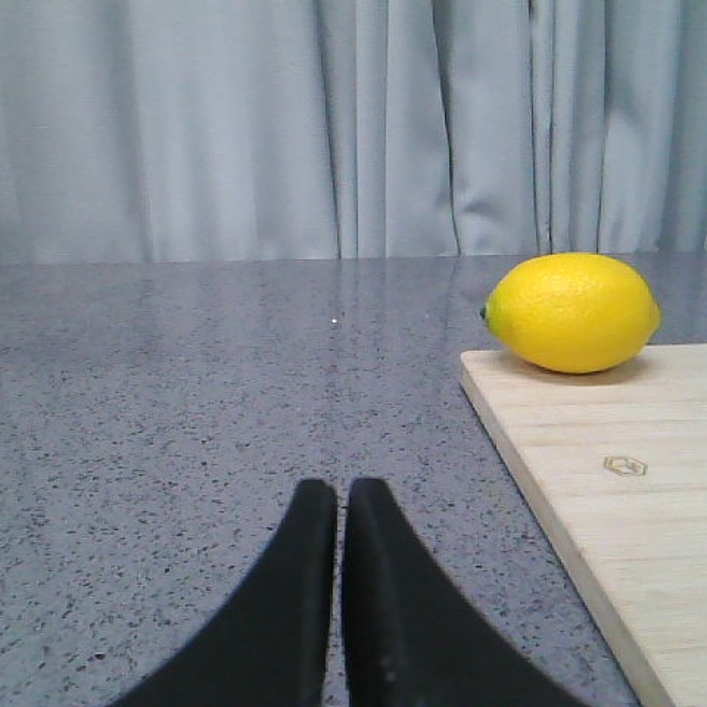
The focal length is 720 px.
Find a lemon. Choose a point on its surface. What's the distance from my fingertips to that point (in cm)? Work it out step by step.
Where the fingertips would meet: at (340, 530), depth ≈ 11.6 cm
Lemon: at (575, 312), depth ≈ 36.4 cm
Forward = object depth - fingertip depth = 36.4 - 11.6 = 24.8 cm
Right of the fingertips ≈ 11.7 cm
Down from the fingertips ≈ -3.9 cm
Straight-line distance = sqrt(forward^2 + right^2 + down^2) = sqrt(24.8^2 + 11.7^2 + (-3.9)^2) = 27.7 cm
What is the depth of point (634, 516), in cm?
26.8
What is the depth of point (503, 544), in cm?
28.3
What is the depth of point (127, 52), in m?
0.676
